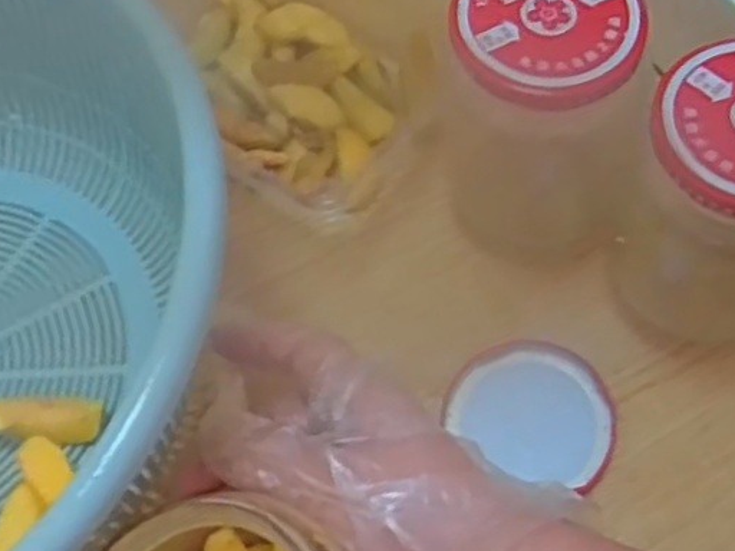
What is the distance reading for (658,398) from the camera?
382 mm

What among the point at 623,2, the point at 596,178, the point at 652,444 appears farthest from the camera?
the point at 596,178

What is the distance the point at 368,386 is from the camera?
0.33 m

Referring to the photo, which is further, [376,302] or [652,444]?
[376,302]

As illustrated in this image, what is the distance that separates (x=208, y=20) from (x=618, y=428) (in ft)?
0.96

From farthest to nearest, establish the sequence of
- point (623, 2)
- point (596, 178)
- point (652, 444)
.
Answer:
point (596, 178)
point (652, 444)
point (623, 2)

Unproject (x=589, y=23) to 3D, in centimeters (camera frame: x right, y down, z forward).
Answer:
(8.0, -9.1, 32.7)

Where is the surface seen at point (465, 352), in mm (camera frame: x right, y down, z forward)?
(43, 33, 398)

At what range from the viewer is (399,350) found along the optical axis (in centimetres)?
40.3

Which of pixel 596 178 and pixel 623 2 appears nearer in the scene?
pixel 623 2

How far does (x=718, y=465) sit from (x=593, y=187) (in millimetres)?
135

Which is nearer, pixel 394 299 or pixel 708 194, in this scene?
pixel 708 194

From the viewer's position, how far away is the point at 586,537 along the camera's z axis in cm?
31.2

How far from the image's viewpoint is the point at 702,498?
36.6cm

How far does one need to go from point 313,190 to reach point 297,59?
0.07m

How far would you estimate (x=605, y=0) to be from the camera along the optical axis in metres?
0.33

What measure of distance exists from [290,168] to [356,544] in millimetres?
210

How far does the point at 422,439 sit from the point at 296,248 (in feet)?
0.50

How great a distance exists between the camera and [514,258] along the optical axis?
16.50 inches

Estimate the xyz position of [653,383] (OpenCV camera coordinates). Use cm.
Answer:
(12.3, 4.6, 38.4)

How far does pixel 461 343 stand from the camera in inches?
15.79

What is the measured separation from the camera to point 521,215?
16.65 inches

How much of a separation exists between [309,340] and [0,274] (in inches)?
6.72
